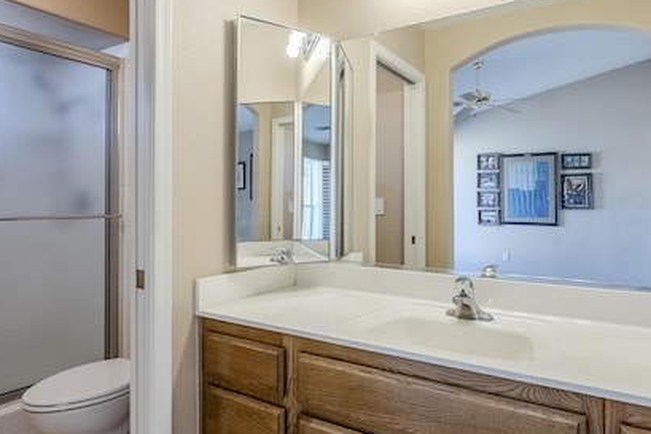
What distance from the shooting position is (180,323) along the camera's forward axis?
147cm

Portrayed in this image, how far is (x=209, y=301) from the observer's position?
1.54 m

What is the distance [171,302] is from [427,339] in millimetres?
833

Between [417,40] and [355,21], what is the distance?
1.01 ft

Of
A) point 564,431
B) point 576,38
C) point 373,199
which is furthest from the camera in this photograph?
point 373,199

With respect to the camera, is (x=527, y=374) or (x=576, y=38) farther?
(x=576, y=38)

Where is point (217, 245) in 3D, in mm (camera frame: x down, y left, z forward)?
(100, 396, 1596)

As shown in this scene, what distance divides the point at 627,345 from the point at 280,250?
3.86ft

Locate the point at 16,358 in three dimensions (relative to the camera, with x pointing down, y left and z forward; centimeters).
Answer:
(75, 166, 237)

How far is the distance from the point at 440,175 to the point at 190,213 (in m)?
0.91

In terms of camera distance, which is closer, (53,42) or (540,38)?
(540,38)

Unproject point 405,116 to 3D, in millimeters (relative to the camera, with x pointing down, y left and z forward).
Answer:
(-401, -315, 1702)

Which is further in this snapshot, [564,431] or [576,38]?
[576,38]

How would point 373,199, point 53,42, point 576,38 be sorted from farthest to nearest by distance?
point 53,42 > point 373,199 > point 576,38

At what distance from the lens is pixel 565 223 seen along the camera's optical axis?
4.56ft

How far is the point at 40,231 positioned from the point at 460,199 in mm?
2277

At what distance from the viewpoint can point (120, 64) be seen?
2.72 meters

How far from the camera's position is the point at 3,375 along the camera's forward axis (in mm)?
2315

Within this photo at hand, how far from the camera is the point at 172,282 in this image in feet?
4.69

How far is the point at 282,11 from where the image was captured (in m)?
1.87

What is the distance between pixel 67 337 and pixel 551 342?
8.39ft

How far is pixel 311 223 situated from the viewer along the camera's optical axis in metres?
1.85

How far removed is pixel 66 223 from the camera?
255cm
